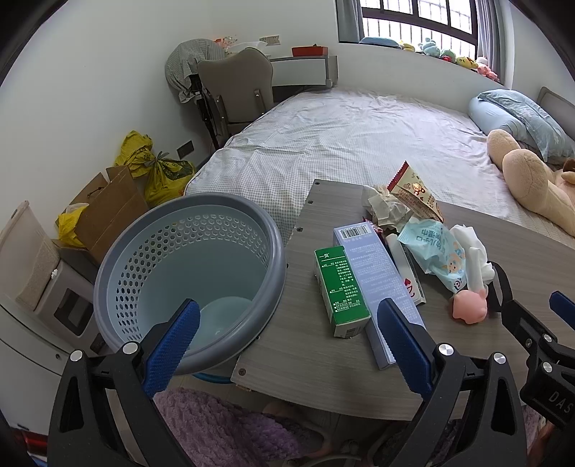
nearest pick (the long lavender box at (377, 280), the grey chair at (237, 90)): the long lavender box
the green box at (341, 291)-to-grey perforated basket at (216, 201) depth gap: 14cm
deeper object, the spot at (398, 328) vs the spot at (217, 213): the spot at (217, 213)
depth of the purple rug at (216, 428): 26cm
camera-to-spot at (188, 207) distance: 32cm
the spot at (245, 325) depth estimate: 18cm
